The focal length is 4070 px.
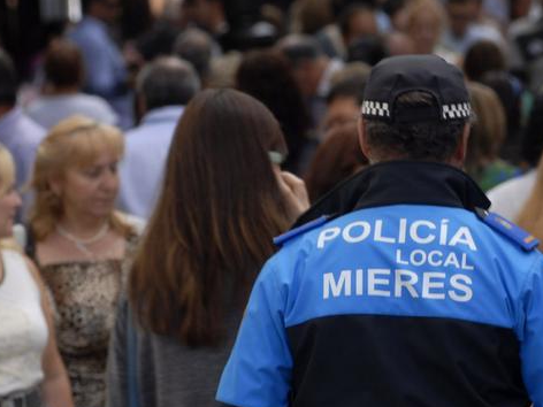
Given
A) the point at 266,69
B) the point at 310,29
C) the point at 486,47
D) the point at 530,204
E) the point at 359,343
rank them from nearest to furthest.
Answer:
the point at 359,343
the point at 530,204
the point at 266,69
the point at 486,47
the point at 310,29

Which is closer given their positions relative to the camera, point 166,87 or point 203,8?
point 166,87

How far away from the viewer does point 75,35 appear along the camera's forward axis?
30.4m

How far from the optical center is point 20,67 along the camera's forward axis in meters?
44.3

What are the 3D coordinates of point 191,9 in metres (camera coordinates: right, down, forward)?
(-0.66, -1.60, 33.59)

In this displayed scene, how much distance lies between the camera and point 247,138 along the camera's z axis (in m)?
9.75

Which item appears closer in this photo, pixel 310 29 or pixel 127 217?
pixel 127 217

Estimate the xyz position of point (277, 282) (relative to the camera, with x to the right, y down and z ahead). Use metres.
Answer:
(0.01, 0.15, 7.93)

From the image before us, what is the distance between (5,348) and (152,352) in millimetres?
2039

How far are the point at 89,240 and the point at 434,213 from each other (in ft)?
17.1

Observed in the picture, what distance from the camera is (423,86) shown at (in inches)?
315

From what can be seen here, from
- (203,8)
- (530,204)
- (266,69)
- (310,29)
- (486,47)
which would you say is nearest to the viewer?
(530,204)

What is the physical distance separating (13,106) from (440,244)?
431 inches

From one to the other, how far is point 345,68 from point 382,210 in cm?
964

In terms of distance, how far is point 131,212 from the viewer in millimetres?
16398

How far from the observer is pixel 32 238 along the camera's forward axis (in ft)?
43.0

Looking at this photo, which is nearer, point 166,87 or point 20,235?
point 20,235

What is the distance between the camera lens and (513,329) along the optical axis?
7.82 m

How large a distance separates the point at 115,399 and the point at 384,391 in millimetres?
2424

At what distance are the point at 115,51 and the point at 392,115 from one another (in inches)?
929

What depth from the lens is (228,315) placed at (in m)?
9.70

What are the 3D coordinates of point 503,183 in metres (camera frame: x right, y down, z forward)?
(0.85, -0.07, 14.88)

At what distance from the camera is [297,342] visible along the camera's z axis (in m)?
7.88
